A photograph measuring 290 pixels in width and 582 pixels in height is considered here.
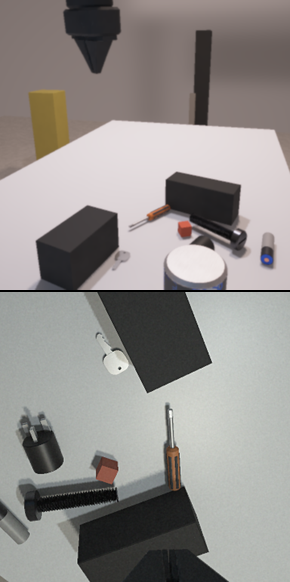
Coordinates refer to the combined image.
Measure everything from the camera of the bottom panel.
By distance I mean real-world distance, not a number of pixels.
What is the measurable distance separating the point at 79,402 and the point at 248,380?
0.199 metres

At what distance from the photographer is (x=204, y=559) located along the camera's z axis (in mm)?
588

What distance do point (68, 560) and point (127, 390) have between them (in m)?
0.277

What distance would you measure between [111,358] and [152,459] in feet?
0.468

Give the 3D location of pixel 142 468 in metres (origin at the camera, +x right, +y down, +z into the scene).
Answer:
(-0.004, 0.040, 0.498)

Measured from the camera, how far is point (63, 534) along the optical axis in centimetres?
53.8

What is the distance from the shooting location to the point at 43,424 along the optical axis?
1.453ft

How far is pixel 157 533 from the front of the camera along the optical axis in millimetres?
463

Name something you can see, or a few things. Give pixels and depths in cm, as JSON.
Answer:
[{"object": "cube", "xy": [106, 470], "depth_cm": 46.9}, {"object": "plug", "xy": [42, 448], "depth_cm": 42.9}, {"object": "key", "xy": [113, 357], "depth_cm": 42.1}, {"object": "screwdriver", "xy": [172, 458], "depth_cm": 47.7}, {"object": "bolt", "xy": [64, 501], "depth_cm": 48.2}, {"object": "box", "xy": [157, 335], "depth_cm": 34.6}]

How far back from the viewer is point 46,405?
0.444 metres

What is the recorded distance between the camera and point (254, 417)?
47.9 centimetres

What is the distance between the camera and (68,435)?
465 millimetres

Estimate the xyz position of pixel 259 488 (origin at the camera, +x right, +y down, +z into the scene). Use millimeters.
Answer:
(156, 70, 533)

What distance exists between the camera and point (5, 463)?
47.5 centimetres

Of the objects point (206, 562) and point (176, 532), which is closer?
point (176, 532)

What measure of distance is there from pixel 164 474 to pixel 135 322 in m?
0.227
